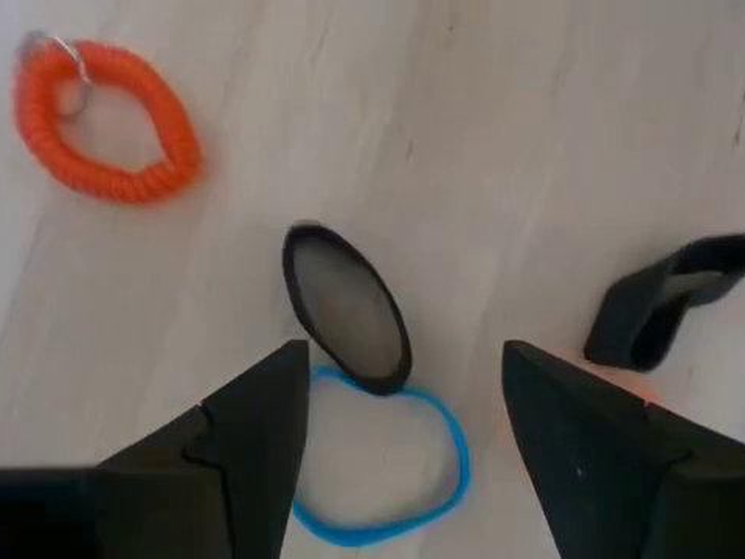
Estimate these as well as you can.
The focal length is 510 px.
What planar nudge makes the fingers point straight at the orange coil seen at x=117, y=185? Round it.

Left: 8 cm, up: 3 cm

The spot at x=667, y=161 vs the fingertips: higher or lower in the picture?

Higher

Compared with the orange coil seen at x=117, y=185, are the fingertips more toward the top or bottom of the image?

Bottom

